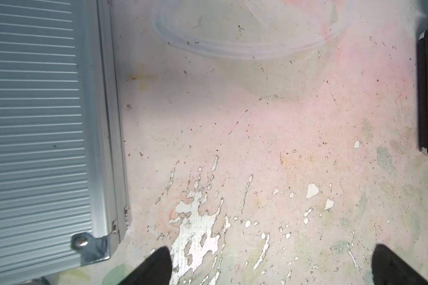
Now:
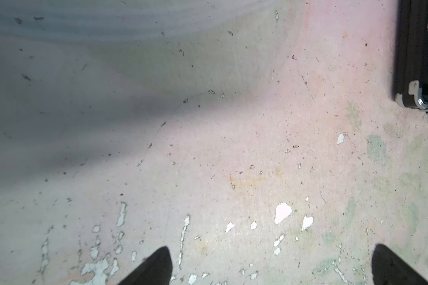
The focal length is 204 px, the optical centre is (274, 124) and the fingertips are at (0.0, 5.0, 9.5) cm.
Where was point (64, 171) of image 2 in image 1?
[191, 128]
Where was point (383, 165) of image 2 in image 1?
[389, 173]
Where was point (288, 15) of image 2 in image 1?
[325, 55]
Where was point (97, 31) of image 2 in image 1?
[222, 52]
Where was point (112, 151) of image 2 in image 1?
[216, 122]
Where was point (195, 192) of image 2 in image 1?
[258, 159]
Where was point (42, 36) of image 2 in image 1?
[196, 51]
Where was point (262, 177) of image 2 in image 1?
[300, 160]
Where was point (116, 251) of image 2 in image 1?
[207, 187]
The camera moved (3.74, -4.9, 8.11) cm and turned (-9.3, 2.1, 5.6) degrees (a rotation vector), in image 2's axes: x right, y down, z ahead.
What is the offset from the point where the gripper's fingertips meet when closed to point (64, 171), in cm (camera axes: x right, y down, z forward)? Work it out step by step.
Same point in image 1: (191, 128)
Lens distortion: small
Without the rotation = (191, 128) rotated by (9.3, -2.1, -5.6) degrees = (181, 103)
Parallax in x = 181 − 64 = 117 px
Pixels from centre = 181 − 274 = -93 px
Depth = (focal length × move right − pixels from centre × move ahead) / parallax = (204 × 3.74 − (-93) × 8.11) / 117 = (762.96 − (-754.23)) / 117 = 1517.19 / 117 = 13.0 cm
Right of the camera ≈ -13.4 cm
Down from the camera ≈ 2.7 cm
From the fingertips = (right, down, depth) − fingertips = (-13.4, 2.7, 13.0) − (0.0, 5.0, 9.5) = (-13.4, -2.3, 3.5) cm
Between the fingers? no
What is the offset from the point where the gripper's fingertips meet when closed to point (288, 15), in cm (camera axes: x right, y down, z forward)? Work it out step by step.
Same point in image 1: (325, 55)
Lens distortion: small, but non-square pixels can throw off triangulation
Depth ≈ 18.6 cm
Right of the camera ≈ 1.2 cm
Down from the camera ≈ -9.4 cm
From the fingertips = (right, down, depth) − fingertips = (1.2, -9.4, 18.6) − (0.0, 5.0, 9.5) = (1.2, -14.4, 9.1) cm
Between the fingers? no
